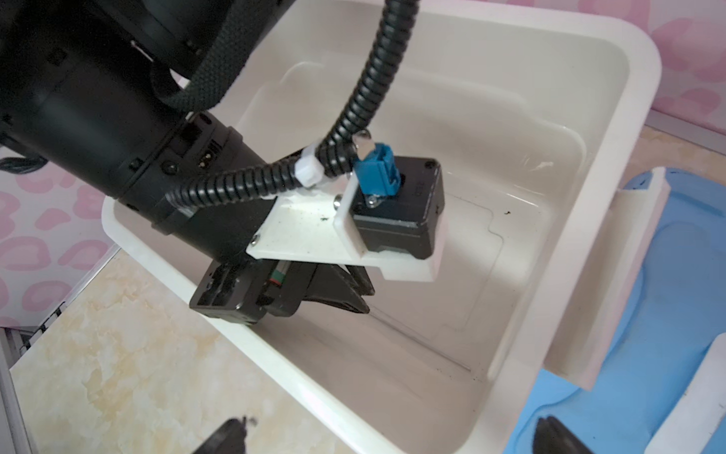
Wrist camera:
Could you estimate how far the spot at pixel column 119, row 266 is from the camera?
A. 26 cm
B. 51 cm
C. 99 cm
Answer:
B.
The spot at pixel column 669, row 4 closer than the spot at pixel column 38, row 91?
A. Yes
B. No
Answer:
B.
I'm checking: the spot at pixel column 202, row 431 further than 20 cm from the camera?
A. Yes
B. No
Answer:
A.
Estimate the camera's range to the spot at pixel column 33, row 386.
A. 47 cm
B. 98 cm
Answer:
A.
